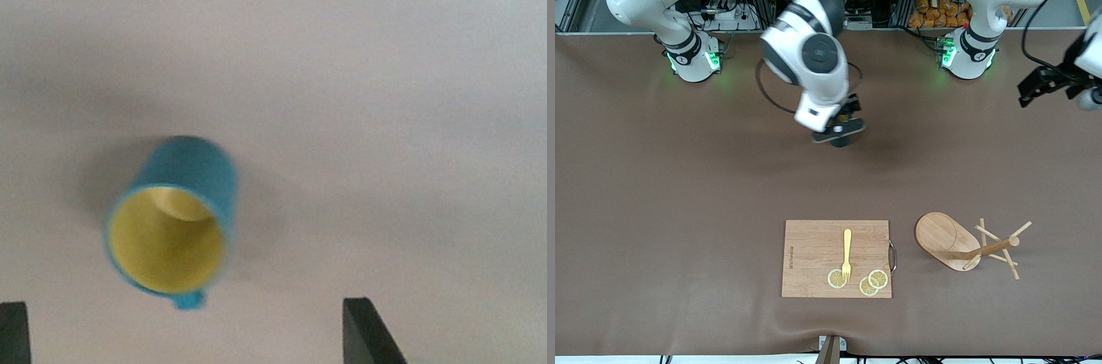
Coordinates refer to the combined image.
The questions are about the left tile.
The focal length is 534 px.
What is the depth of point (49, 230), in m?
0.451
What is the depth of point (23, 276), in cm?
46.9
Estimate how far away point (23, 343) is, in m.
0.145
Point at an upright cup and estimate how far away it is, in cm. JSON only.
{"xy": [173, 233], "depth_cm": 39.9}
